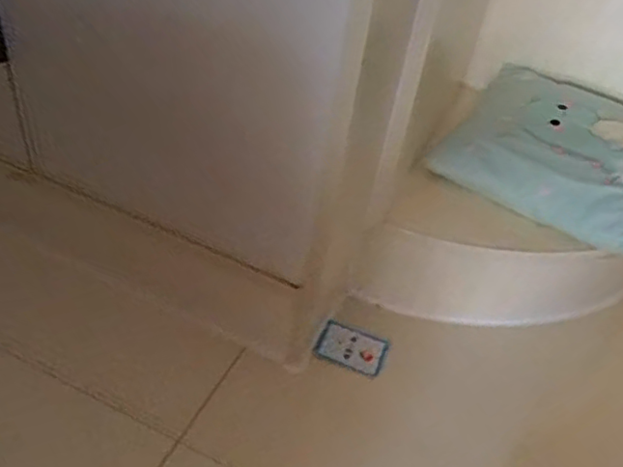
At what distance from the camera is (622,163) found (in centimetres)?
79.8

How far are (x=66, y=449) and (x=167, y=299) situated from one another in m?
0.206

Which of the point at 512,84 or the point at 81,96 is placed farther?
the point at 512,84

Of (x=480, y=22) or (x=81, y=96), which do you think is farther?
(x=480, y=22)

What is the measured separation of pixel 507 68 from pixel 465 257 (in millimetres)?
402

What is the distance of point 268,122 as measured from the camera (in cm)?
63.4

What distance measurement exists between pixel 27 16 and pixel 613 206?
2.320 feet

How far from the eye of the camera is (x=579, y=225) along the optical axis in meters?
0.751

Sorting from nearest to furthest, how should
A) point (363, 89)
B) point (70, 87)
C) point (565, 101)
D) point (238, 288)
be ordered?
1. point (363, 89)
2. point (70, 87)
3. point (238, 288)
4. point (565, 101)

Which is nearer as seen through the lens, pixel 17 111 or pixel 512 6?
pixel 17 111

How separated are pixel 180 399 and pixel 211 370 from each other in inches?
1.95

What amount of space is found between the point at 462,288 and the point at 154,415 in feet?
1.366

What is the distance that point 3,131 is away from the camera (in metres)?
0.748

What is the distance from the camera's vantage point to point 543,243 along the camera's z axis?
30.86 inches

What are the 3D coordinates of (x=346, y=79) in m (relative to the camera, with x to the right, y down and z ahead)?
(0.035, -0.152, 0.616)

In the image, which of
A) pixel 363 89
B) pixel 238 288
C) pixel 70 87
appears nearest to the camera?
pixel 363 89

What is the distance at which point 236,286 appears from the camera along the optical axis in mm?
770

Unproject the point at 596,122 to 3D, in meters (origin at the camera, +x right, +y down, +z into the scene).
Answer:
(0.401, -0.157, 0.872)

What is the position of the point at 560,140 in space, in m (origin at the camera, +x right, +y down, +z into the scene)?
(0.332, -0.124, 0.826)

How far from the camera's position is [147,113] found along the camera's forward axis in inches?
27.07

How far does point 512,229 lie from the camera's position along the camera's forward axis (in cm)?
79.9

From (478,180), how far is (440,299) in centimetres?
17.0

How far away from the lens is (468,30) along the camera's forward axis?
3.191ft
